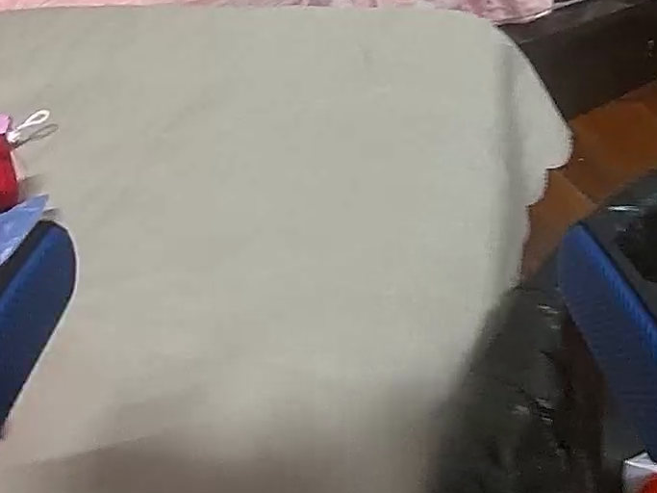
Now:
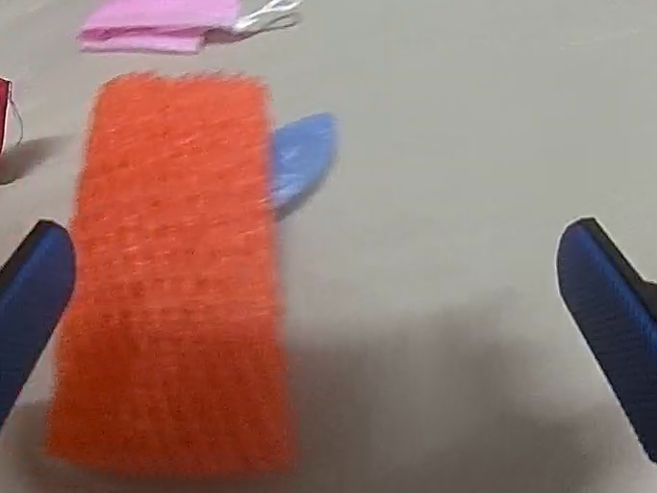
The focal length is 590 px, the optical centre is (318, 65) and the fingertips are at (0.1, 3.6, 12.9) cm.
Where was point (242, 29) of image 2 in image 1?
[13, 140]
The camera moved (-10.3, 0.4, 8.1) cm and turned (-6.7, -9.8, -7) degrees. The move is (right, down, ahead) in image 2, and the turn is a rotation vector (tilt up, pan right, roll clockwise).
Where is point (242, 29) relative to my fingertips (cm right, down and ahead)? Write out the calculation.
In image 1: (13, 140)
Lens distortion: too large to triangulate
Depth ~ 30.4 cm
Right of the camera = (x - centre x) * depth / focal length = (242 - 318) * 30.4 / 590 = -3.9 cm
Down from the camera = (y - centre y) * depth / focal length = (29 - 65) * 30.4 / 590 = -1.9 cm
From the fingertips = (right, down, depth) - fingertips = (-3.9, -1.9, 30.4) - (0.1, 3.6, 12.9) = (-4.0, -5.5, 17.5) cm
Would the fingertips close on that exact spot? no
